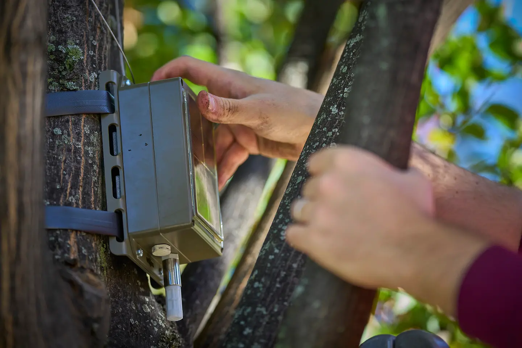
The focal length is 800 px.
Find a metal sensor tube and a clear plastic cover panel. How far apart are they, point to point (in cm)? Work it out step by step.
Metal sensor tube: at (173, 287), depth: about 66.2 cm
Clear plastic cover panel: at (204, 166), depth: about 69.9 cm
Difference in the image plane: about 10.3 cm
Depth difference = 69.9 - 66.2 = 3.7 cm
Distance = sqrt(difference in the image plane^2 + depth difference^2) = sqrt(10.3^2 + 3.7^2) = 10.9 cm
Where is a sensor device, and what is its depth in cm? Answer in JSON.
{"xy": [161, 179], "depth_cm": 62.9}
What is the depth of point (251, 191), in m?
0.93
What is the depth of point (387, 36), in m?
0.52
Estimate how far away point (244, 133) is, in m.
0.81
